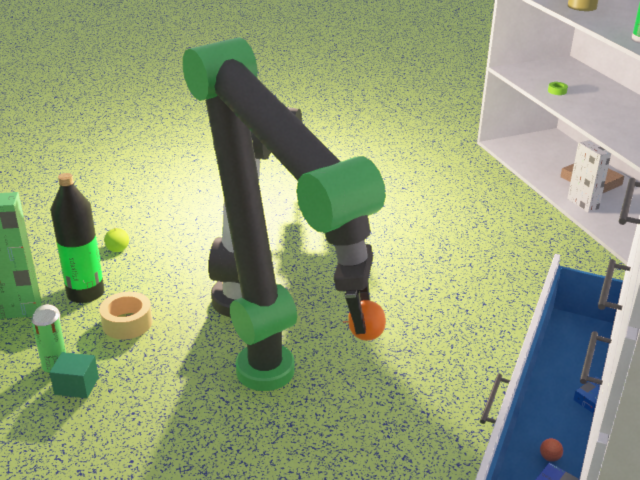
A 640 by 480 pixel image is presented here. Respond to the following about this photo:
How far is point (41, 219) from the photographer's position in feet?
7.341

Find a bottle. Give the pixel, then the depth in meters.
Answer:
[76, 242], 1.842 meters

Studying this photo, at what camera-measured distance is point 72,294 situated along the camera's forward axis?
1922 mm

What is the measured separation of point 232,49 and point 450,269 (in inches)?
34.48

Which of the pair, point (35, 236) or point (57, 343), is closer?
point (57, 343)

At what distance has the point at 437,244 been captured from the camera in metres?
2.156

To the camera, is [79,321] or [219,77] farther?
[79,321]

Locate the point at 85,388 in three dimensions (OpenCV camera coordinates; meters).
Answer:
(-0.466, 0.295, 1.653)

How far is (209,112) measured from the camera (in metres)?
1.487

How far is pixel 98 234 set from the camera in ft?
7.147

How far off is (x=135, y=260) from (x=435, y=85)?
1447mm

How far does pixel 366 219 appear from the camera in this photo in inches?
49.56

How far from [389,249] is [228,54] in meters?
0.846

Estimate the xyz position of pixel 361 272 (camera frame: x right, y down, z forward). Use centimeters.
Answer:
(6.3, 4.9, 126.1)

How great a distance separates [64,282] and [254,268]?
1.902ft

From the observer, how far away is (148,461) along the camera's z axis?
153.4 centimetres

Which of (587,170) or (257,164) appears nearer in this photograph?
(257,164)

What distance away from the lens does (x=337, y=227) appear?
1238 millimetres
